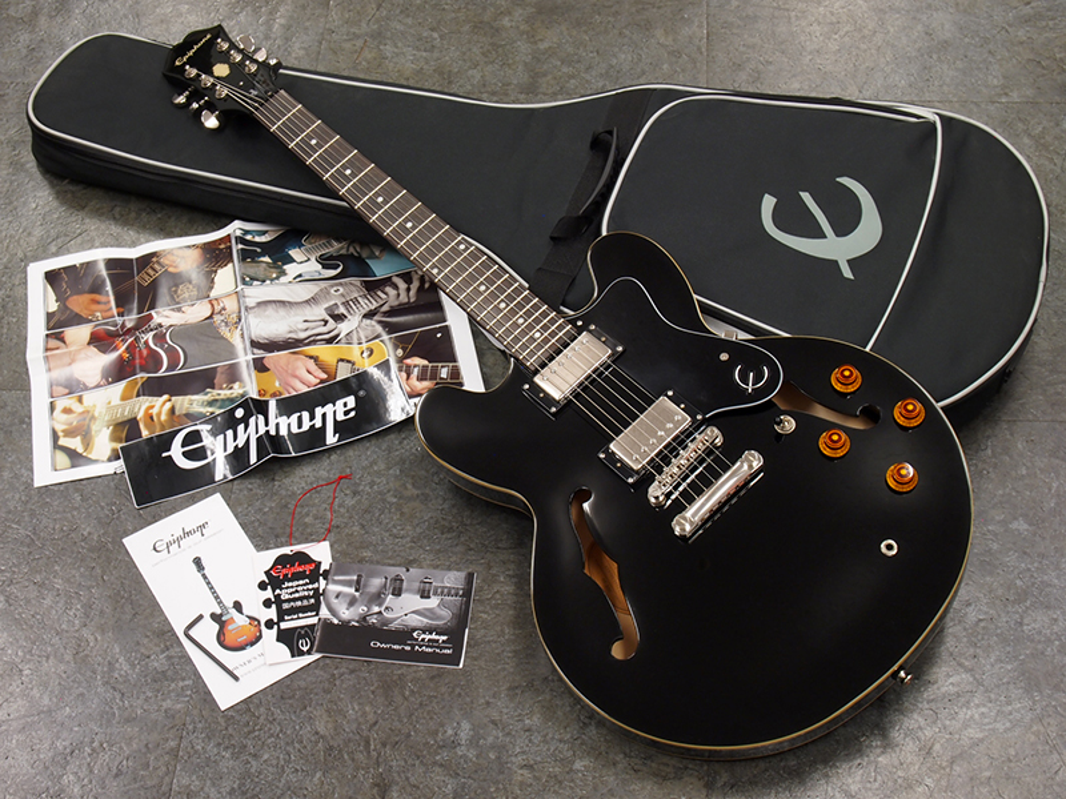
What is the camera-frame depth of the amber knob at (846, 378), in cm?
153.7
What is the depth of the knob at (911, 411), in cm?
150.8
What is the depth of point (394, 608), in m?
1.537
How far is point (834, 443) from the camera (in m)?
1.502
